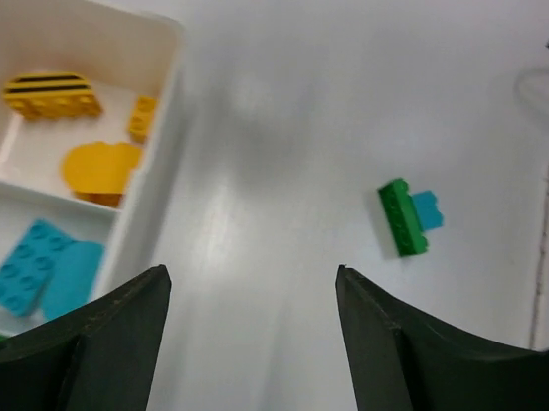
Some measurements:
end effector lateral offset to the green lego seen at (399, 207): Right 112 millimeters
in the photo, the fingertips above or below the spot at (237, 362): Above
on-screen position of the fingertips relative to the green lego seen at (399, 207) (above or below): Below
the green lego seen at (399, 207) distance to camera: 313 millimeters
